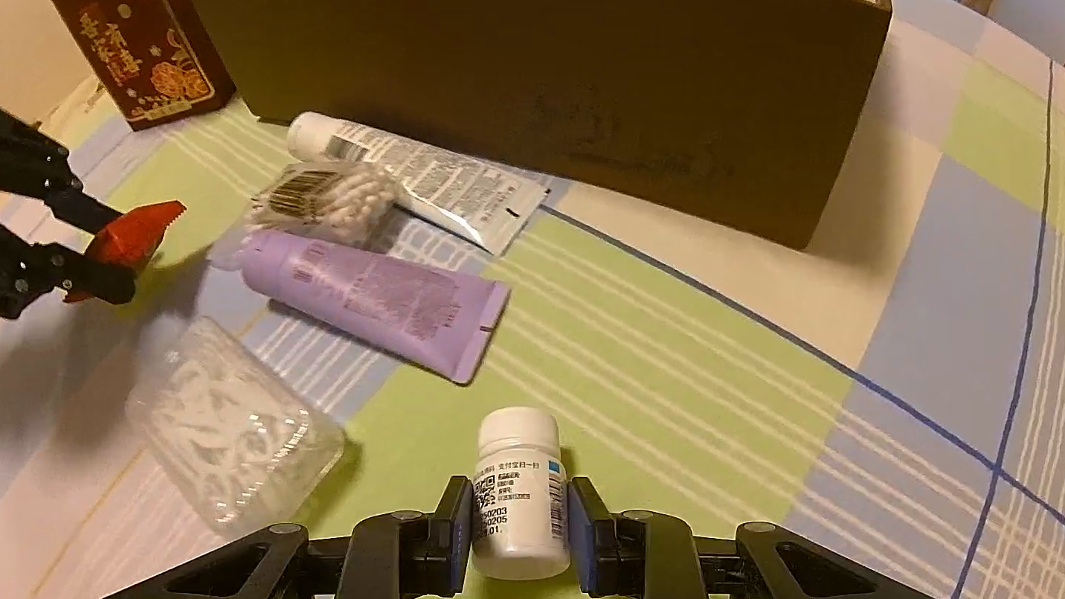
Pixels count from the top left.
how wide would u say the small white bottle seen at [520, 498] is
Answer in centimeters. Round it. That'd be about 2cm.
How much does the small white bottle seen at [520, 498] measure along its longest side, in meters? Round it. 0.04m end to end.
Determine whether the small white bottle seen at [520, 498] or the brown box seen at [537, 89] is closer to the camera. Pretty sure it's the small white bottle.
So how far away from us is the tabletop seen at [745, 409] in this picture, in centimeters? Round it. Estimated at 19cm.
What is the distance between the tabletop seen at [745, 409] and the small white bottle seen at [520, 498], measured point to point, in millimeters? Approximately 105mm.
